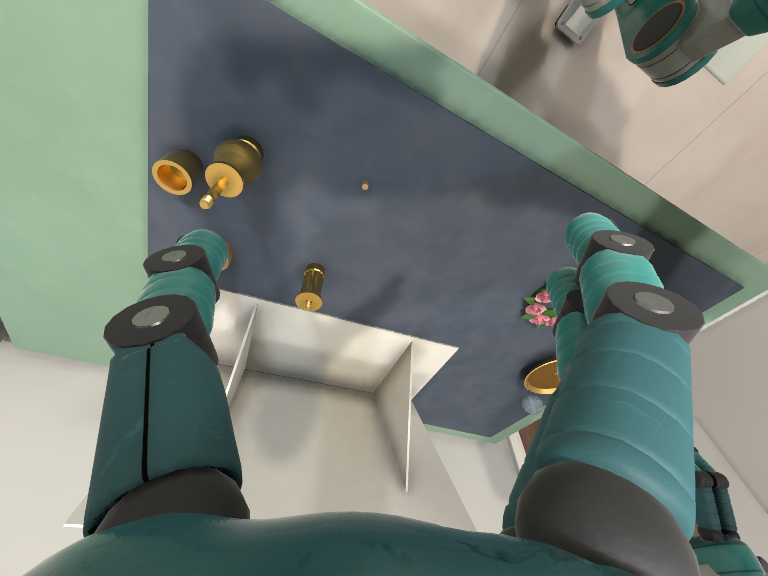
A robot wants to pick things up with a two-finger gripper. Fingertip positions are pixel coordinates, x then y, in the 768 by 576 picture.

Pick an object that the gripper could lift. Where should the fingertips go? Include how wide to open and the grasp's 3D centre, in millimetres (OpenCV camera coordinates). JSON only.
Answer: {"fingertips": [[158, 142], [209, 188]], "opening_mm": 56, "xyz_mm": [-200, -123, 319]}

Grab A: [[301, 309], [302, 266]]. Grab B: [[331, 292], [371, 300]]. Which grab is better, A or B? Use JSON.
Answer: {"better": "A", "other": "misses"}

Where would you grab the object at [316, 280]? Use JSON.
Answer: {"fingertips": [[289, 286], [332, 295]]}

